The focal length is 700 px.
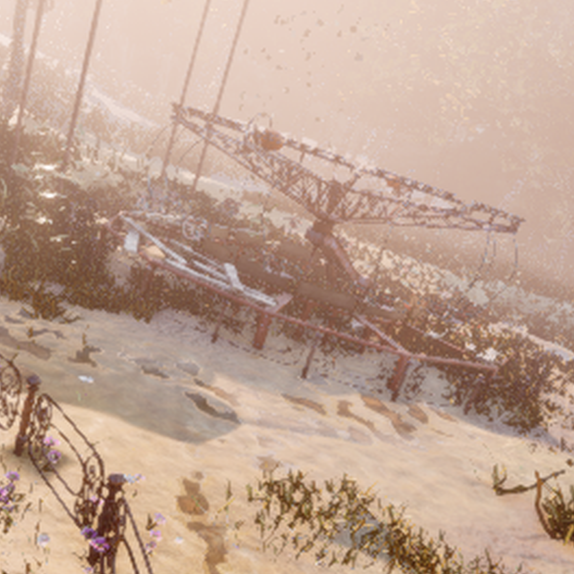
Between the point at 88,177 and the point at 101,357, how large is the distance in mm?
18903

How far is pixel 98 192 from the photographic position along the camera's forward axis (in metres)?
28.3

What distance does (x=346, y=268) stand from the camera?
23.1 meters

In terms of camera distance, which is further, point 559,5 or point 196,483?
point 559,5

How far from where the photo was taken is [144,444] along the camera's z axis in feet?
29.0

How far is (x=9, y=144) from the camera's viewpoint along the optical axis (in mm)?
25113

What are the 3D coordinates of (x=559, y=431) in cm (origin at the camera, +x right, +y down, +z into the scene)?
(604, 336, 1596)

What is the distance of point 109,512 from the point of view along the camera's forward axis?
231 inches

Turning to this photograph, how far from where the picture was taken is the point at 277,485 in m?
8.24

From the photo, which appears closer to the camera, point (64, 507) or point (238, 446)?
point (64, 507)

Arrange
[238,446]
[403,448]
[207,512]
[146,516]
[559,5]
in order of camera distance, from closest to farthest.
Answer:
1. [146,516]
2. [207,512]
3. [238,446]
4. [403,448]
5. [559,5]

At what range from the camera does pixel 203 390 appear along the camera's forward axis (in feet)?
37.7

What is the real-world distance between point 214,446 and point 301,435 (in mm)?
1961

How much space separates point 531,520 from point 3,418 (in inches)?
310

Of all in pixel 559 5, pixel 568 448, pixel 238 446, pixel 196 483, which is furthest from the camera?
pixel 559 5

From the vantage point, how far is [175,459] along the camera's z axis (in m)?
8.72

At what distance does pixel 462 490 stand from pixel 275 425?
3.12m

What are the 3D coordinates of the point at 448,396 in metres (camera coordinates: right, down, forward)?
(3.43, 2.47, 15.24)

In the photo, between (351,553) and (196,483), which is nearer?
(351,553)

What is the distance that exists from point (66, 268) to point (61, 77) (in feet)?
137

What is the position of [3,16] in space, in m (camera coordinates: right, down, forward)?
(-26.22, -24.08, 66.35)

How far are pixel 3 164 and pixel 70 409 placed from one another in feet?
57.6

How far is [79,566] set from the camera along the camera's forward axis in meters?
5.88
